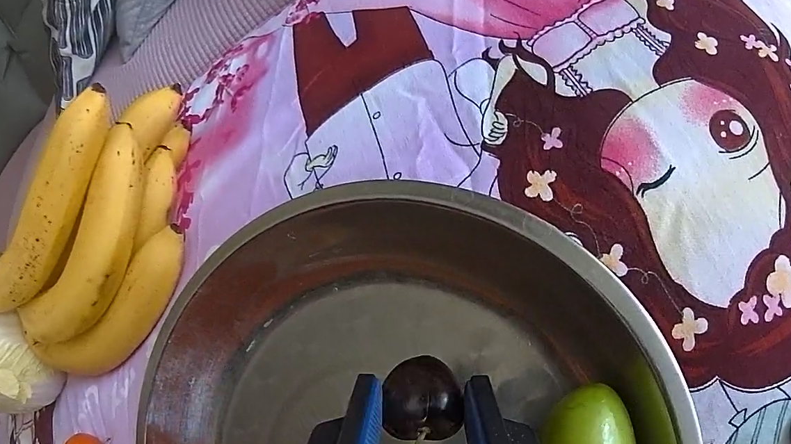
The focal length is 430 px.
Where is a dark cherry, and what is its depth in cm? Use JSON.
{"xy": [422, 404], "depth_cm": 12.5}
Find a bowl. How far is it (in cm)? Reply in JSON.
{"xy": [503, 340], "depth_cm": 15.2}
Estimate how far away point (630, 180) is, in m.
0.143
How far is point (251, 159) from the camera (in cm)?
23.4
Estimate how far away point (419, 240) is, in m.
0.158
